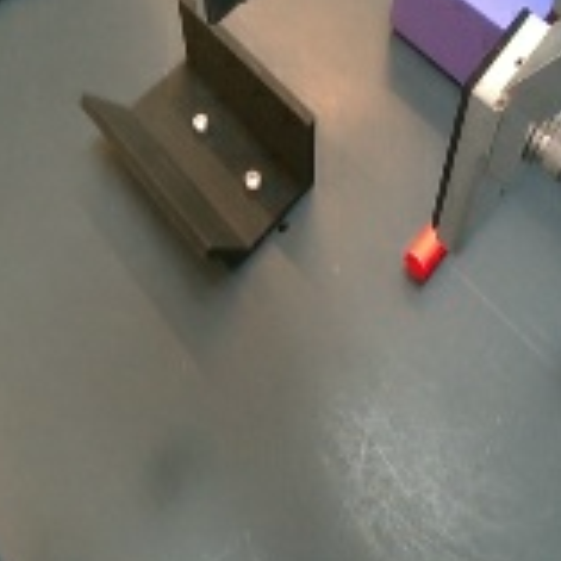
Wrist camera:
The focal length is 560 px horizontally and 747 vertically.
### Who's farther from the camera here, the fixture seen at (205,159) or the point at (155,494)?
The fixture seen at (205,159)

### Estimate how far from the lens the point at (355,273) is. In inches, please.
13.1 inches

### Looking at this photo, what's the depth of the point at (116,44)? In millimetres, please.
409 millimetres

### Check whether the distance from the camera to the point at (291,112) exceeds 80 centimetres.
No

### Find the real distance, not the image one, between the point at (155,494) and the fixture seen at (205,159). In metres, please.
0.156 metres

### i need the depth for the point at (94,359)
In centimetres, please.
31.8 centimetres

